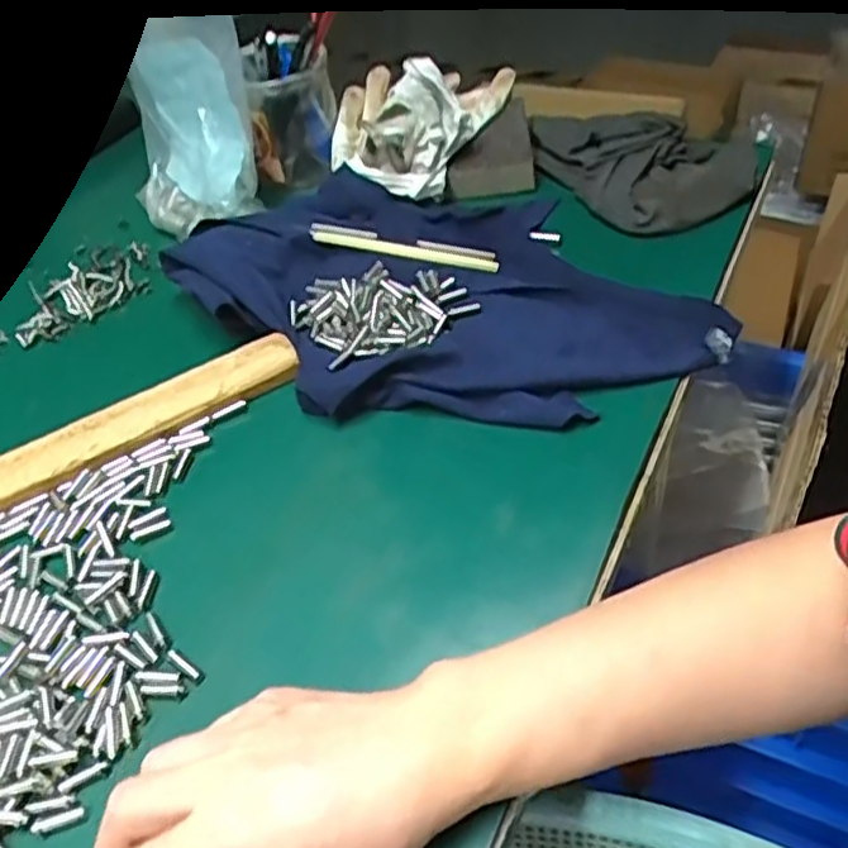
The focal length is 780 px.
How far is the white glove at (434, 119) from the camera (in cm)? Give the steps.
Edges: (342, 97), (509, 97)
True span ≈ 13.1 cm
Apparent span = 509 - 342 = 167 px
Depth = focal length × true span / apparent span = 780 × 13.1 / 167 = 61.2 cm
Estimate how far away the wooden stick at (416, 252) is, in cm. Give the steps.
Edges: (309, 234), (498, 267)
True span ≈ 12.8 cm
Apparent span = √((498 - 309)² + (267 - 234)²) = 192 px
Depth = focal length × true span / apparent span = 780 × 12.8 / 192 = 52.0 cm
